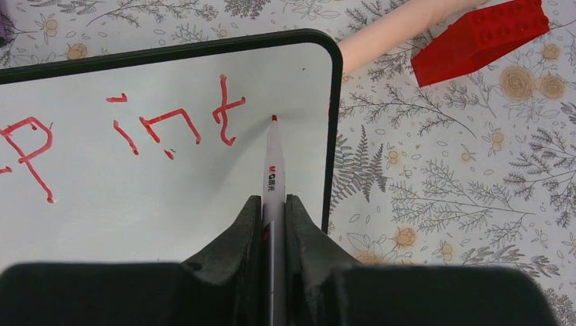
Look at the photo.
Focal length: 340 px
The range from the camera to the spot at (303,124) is 20.2 cm.
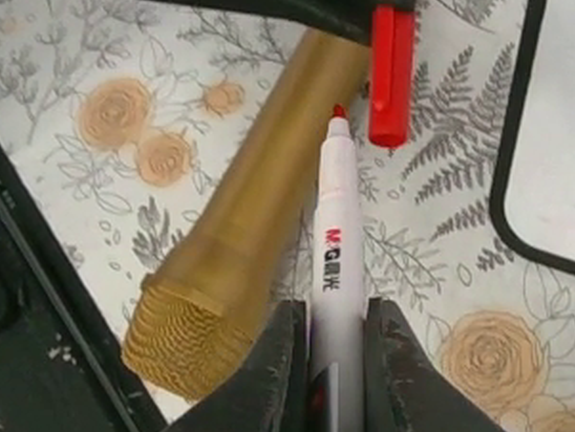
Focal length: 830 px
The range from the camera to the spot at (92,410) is 34.5 cm.
